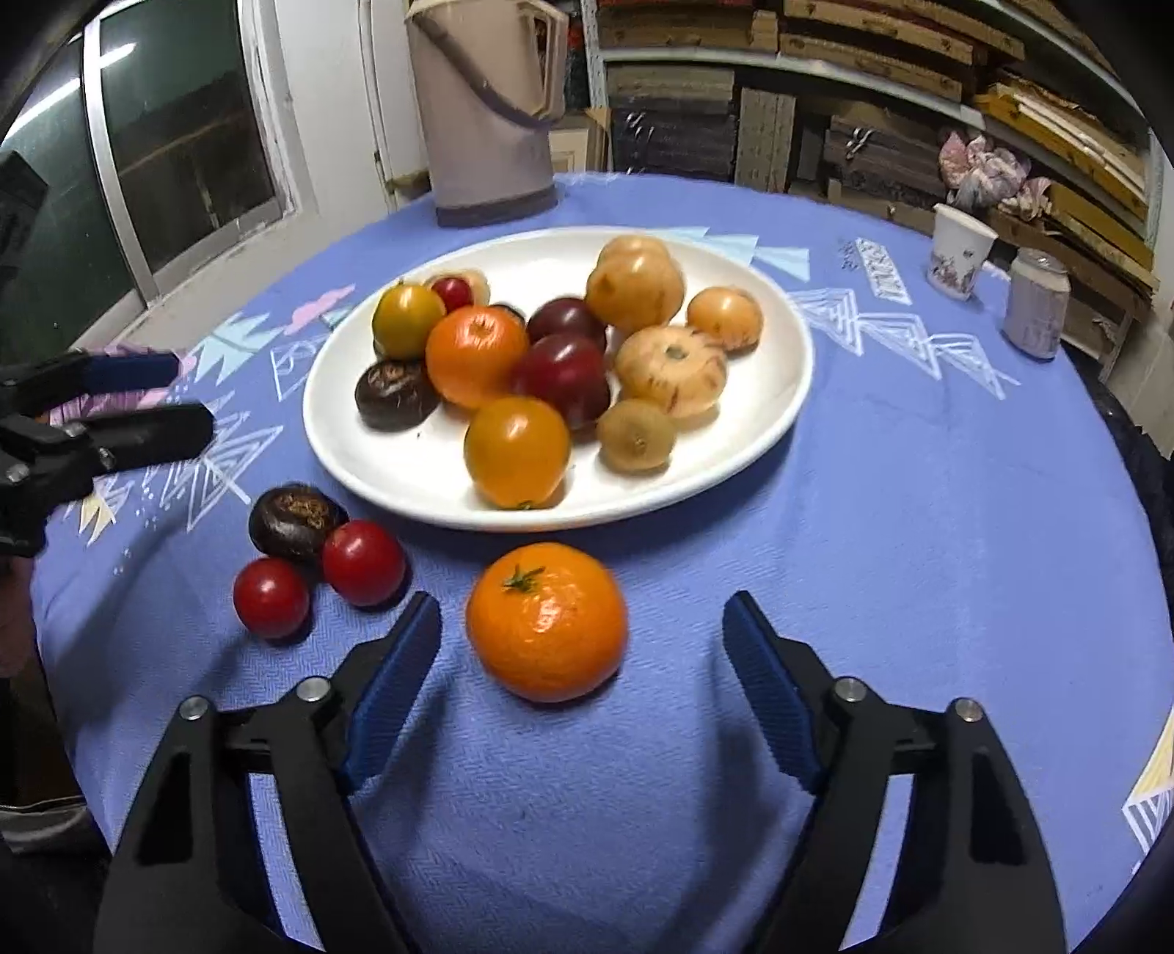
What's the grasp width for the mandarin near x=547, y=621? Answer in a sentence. From the image, the width of the mandarin near x=547, y=621 is estimated at 4 cm.
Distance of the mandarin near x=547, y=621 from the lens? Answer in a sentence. The distance between the lens and the mandarin near x=547, y=621 is 11 cm.
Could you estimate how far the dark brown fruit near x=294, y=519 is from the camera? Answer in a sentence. The distance from the camera to the dark brown fruit near x=294, y=519 is 14 cm.
